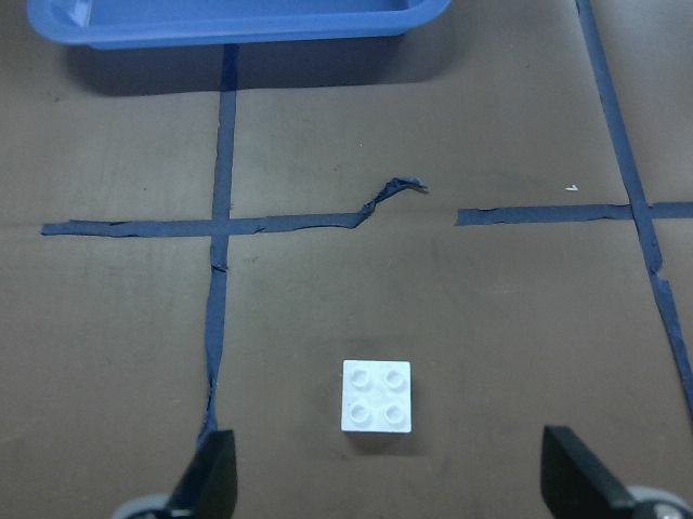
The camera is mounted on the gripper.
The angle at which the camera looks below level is 69 degrees.
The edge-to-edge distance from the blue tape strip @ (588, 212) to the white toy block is 9 cm.
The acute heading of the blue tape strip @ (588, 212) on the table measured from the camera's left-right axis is 2 degrees.
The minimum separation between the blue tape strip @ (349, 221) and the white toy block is 8 cm.
